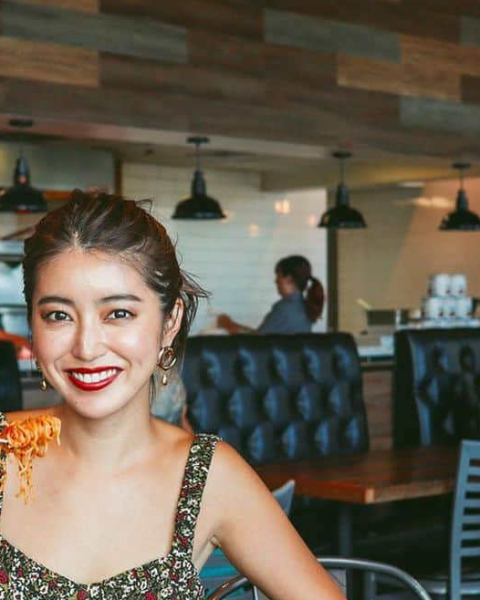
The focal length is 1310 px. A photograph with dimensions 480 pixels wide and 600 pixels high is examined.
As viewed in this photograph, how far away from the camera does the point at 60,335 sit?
1861mm

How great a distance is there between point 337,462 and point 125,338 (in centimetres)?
299

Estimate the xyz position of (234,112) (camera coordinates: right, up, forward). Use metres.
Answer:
(-0.03, 0.98, 6.87)

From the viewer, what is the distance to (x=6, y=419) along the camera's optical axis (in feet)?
6.67

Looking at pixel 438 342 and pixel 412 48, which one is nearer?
pixel 438 342

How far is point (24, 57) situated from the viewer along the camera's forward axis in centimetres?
594

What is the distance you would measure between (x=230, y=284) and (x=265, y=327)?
3.79 m

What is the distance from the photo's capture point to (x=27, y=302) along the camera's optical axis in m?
1.99

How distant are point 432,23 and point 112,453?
657cm

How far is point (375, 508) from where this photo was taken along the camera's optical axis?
5.54m

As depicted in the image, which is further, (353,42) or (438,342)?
(353,42)

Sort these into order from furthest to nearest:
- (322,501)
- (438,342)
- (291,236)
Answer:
(291,236) > (438,342) > (322,501)

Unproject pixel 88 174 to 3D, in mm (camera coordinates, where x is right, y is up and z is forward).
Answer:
(-1126, 930, 9695)

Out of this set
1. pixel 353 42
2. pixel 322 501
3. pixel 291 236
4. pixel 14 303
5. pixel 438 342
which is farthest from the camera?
pixel 291 236

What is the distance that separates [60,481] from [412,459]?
3.12 meters

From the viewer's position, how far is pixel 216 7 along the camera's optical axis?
679cm

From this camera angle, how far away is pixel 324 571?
6.35ft

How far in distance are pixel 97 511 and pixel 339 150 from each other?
585 centimetres

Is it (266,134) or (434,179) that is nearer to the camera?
(266,134)

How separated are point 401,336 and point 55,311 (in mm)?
4489

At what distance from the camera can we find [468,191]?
12344mm

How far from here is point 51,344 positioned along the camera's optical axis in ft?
6.09

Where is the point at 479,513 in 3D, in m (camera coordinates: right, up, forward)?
(0.81, -0.73, 4.52)
